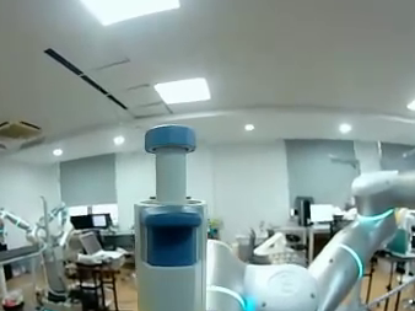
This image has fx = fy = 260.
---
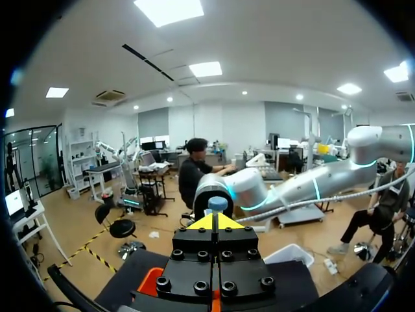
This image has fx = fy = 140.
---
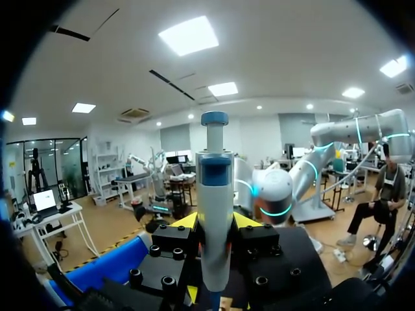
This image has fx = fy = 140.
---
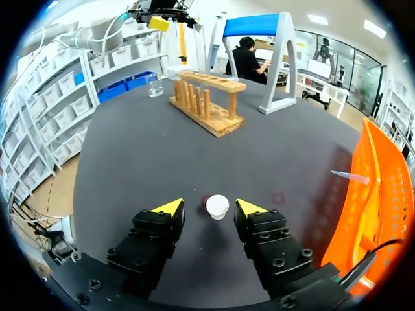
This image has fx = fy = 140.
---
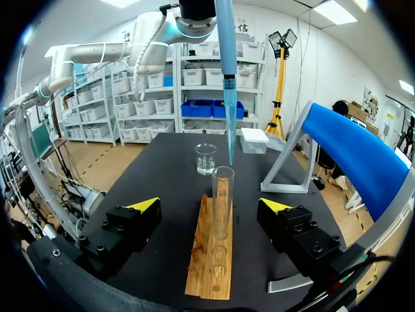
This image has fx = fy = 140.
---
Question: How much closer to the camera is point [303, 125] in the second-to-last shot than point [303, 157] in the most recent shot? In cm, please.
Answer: 174 cm

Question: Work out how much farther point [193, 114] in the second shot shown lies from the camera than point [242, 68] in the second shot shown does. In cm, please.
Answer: ~264 cm

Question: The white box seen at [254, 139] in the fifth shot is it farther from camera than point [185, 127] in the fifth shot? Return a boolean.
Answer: false

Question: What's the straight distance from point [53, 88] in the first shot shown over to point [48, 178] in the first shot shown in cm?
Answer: ~391 cm

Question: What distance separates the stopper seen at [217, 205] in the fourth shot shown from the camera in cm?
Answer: ~12 cm

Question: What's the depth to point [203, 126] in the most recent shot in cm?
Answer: ~211 cm

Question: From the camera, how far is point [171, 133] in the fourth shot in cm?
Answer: ~26 cm

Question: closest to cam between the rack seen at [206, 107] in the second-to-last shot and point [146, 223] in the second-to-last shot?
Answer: point [146, 223] in the second-to-last shot

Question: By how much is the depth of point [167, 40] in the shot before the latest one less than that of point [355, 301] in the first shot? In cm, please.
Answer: 40 cm

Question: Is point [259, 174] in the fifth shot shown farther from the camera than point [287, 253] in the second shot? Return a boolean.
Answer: false

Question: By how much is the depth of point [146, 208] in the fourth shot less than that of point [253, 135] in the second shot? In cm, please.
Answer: 466 cm

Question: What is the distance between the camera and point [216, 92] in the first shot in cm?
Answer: ~335 cm

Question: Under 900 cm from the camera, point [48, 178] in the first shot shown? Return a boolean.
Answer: true

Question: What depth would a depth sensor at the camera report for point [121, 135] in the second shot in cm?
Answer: ~447 cm

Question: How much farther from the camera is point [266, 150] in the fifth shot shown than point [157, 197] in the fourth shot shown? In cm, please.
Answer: 42 cm

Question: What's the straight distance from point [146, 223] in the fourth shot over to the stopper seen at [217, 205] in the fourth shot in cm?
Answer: ~7 cm

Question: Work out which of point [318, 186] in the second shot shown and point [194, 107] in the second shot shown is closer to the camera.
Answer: point [318, 186] in the second shot shown

